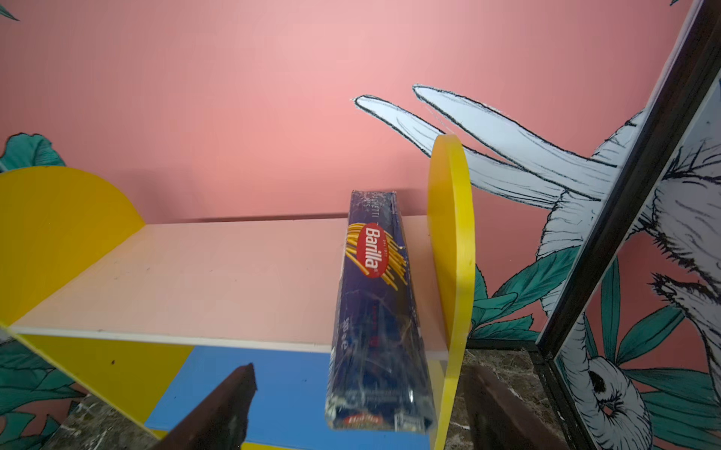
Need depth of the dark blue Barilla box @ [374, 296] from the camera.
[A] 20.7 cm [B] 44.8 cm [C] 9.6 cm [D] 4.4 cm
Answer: A
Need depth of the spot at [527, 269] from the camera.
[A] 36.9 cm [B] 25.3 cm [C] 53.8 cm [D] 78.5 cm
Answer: C
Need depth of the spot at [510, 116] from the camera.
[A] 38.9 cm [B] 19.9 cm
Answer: A
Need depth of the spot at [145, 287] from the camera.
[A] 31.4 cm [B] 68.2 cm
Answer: A
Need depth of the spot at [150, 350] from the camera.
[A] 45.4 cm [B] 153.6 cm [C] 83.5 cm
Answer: A
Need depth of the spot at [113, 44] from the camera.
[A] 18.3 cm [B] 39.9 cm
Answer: B
